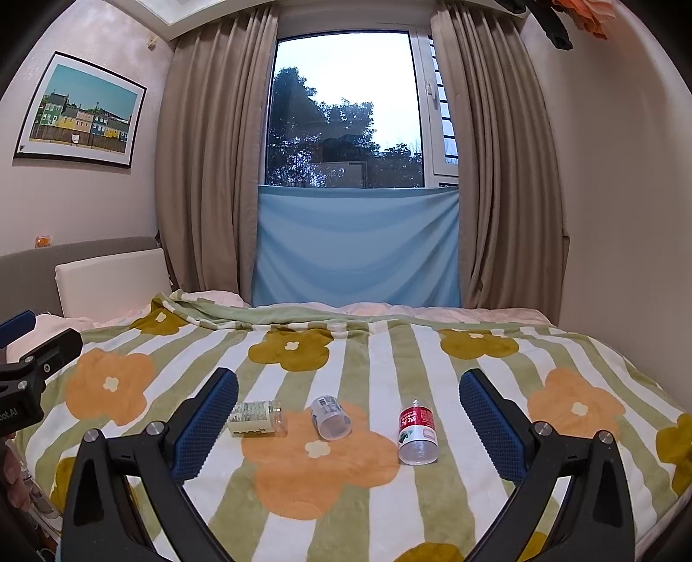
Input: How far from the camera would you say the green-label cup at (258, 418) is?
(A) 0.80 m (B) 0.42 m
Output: (B)
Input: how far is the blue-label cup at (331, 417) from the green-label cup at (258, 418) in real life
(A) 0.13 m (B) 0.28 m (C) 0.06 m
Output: (A)
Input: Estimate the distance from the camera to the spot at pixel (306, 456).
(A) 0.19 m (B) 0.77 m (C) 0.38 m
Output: (C)
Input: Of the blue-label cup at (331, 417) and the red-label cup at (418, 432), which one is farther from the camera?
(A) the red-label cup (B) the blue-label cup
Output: (B)
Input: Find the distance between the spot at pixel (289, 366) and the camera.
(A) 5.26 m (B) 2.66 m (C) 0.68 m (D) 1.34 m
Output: (C)
